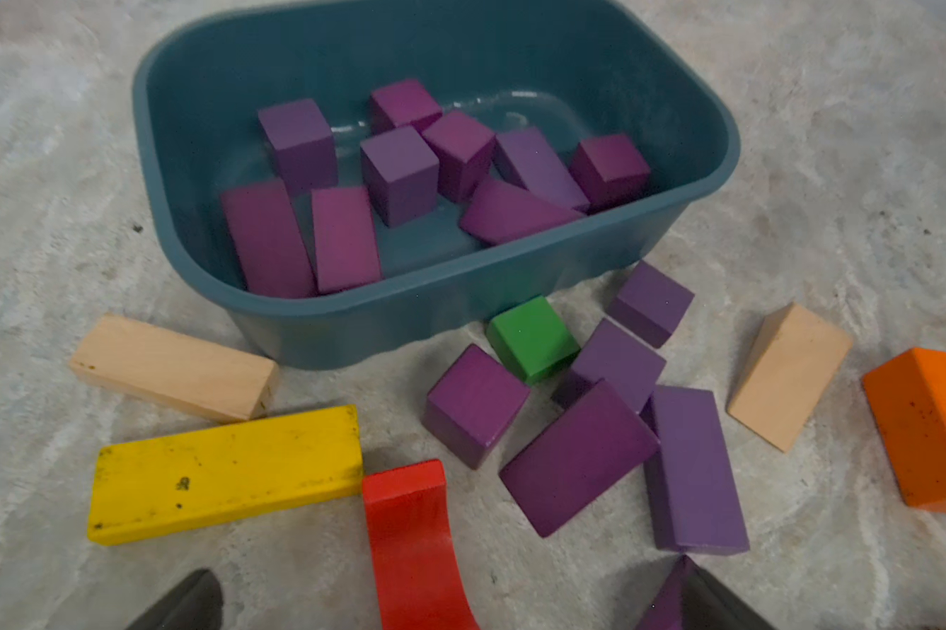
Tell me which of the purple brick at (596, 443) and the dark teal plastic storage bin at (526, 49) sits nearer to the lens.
The purple brick.
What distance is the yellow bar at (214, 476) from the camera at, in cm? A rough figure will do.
17 centimetres.
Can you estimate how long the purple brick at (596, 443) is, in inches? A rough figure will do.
2 inches.
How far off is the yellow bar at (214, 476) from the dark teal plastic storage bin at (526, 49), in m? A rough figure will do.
0.27 metres.
